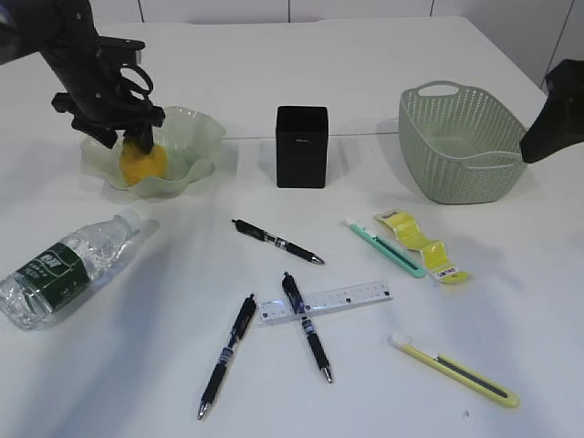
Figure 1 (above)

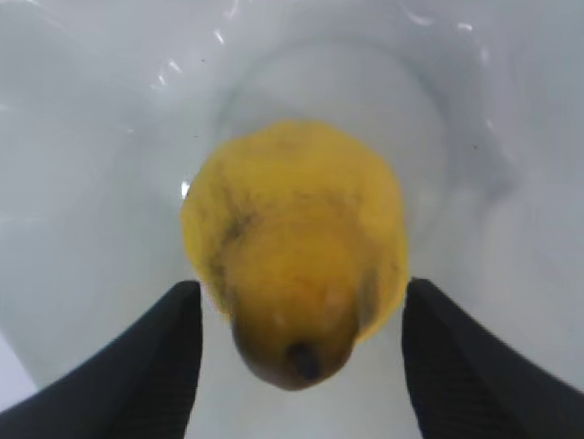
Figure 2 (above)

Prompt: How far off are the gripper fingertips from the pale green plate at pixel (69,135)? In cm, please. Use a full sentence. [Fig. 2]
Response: The gap between the jaw tips and the pale green plate at pixel (69,135) is about 11.1 centimeters.

